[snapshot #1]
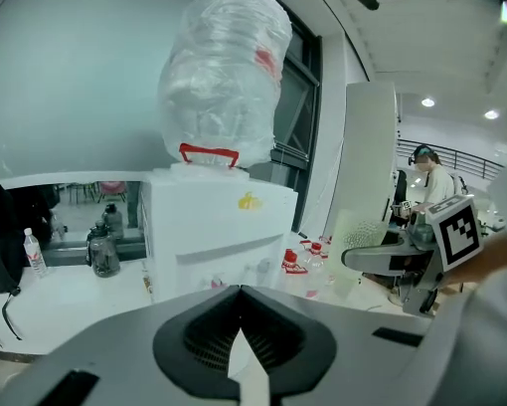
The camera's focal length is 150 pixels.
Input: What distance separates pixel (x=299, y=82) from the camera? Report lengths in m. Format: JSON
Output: {"answer_m": 1.22}
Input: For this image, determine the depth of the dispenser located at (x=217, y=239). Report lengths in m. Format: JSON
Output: {"answer_m": 0.22}
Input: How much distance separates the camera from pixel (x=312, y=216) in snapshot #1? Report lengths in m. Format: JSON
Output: {"answer_m": 1.40}
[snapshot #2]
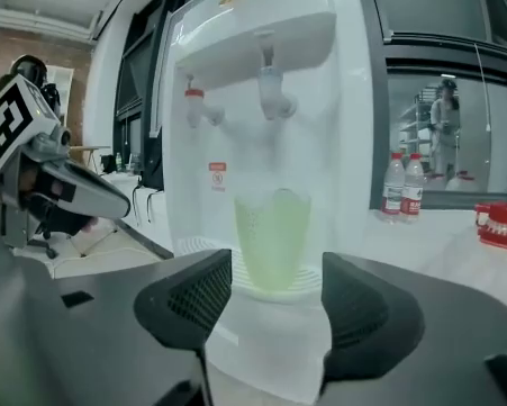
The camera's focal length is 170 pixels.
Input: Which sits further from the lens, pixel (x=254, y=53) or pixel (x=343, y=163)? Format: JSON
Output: {"answer": "pixel (x=254, y=53)"}
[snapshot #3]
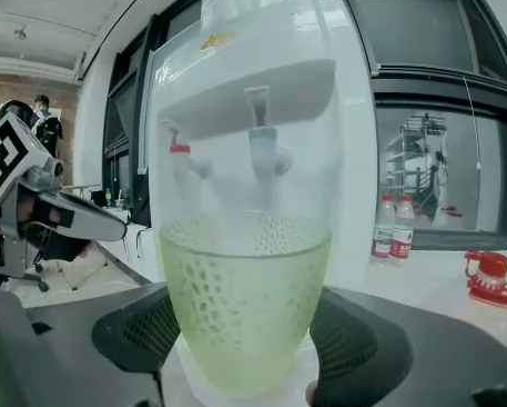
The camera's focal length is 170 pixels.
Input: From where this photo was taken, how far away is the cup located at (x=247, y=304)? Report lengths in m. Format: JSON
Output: {"answer_m": 0.05}
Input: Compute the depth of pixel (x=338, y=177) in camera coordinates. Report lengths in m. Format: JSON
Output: {"answer_m": 0.14}
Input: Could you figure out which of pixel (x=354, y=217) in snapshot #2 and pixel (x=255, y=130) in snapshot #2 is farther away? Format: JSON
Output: {"answer": "pixel (x=255, y=130) in snapshot #2"}
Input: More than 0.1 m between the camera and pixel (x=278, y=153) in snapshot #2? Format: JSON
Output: {"answer": true}
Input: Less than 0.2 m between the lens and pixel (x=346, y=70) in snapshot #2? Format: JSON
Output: {"answer": true}
